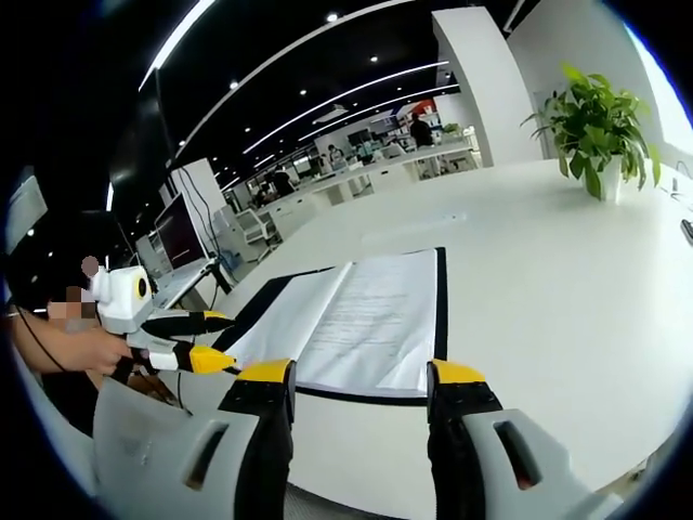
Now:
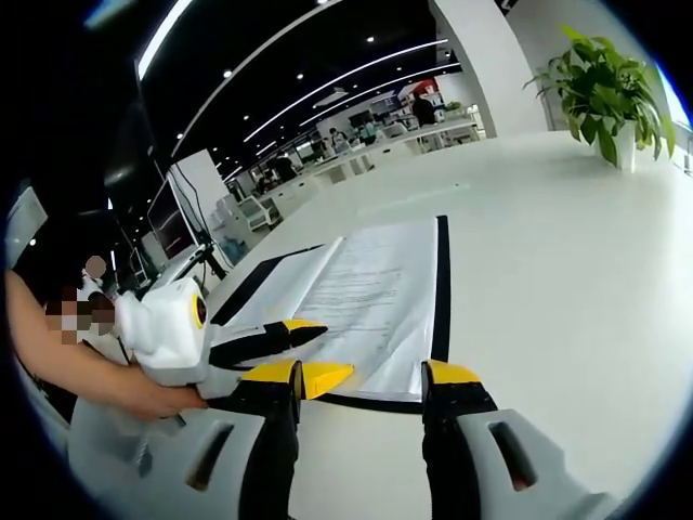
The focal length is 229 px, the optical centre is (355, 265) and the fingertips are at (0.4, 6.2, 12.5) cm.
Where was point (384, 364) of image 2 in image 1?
[395, 368]
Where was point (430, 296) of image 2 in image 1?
[432, 316]
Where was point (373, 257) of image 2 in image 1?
[381, 283]
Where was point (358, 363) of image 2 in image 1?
[373, 368]
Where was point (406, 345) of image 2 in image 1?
[413, 354]
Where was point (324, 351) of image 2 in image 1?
[343, 359]
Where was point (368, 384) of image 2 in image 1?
[381, 383]
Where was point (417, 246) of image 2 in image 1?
[420, 275]
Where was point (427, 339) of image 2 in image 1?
[429, 350]
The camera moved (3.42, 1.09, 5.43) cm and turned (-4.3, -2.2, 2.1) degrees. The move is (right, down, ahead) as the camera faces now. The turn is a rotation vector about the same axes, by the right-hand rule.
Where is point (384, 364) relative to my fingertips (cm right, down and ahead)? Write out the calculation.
Same point in image 1: (395, 368)
Lens distortion: too large to triangulate
Depth ≈ 17.6 cm
Right of the camera ≈ 2.4 cm
Down from the camera ≈ 8.3 cm
From the fingertips = (right, down, depth) - fingertips = (2.4, 8.3, 17.6) - (0.4, 6.2, 12.5) = (2.0, 2.1, 5.1) cm
Would closing now pinch that exact spot? no
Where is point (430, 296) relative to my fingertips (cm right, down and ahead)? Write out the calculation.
Same point in image 1: (432, 316)
Lens distortion: too large to triangulate
Depth ≈ 22.5 cm
Right of the camera ≈ 7.7 cm
Down from the camera ≈ 3.2 cm
From the fingertips = (right, down, depth) - fingertips = (7.7, 3.2, 22.5) - (0.4, 6.2, 12.5) = (7.3, -3.0, 10.0) cm
Would closing now pinch that exact spot? no
